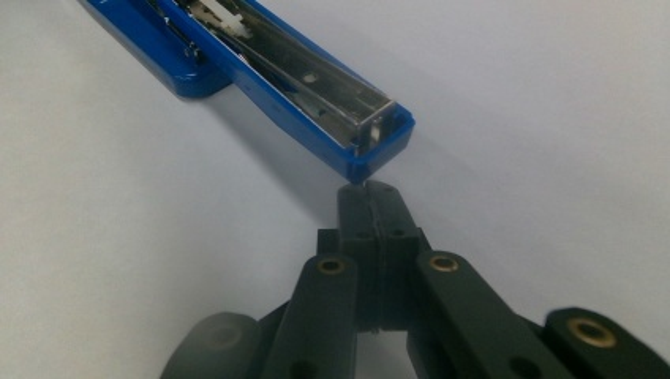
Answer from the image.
**Distance of pixel [602, 251] from the lens (centimeters)? Digits only.**
11.4

**Which one is more distant from the lens: pixel [63, 114] or pixel [76, 292]?**
pixel [63, 114]

**Camera-to-pixel [37, 29] range (centimeters)? Digits only.**
16.3

